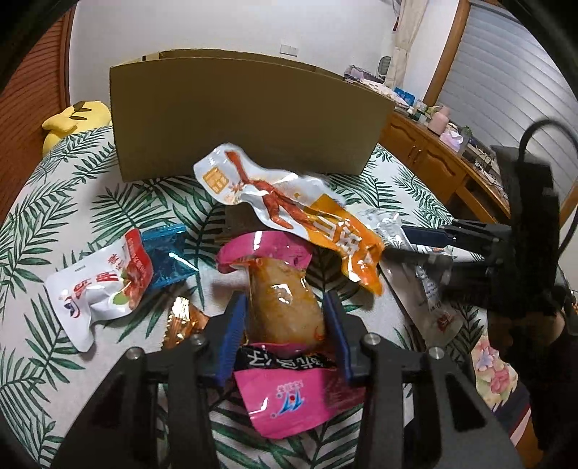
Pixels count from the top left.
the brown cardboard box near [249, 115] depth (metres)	0.181
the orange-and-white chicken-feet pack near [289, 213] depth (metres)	0.155
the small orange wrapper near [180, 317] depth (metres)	0.105
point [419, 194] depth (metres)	0.327
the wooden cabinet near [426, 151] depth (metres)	1.174
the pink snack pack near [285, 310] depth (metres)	0.099
